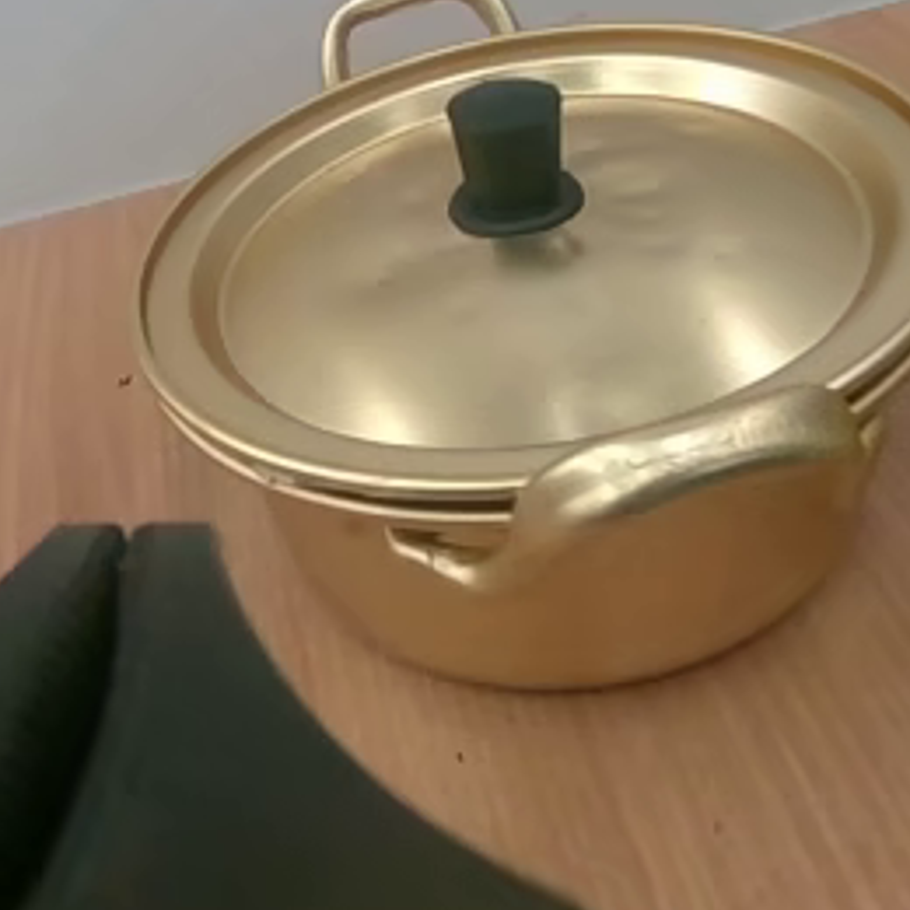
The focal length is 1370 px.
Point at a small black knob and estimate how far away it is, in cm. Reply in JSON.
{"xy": [512, 162], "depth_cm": 26.9}
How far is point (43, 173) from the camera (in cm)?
49.5
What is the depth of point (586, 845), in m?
0.244
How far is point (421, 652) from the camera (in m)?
0.275
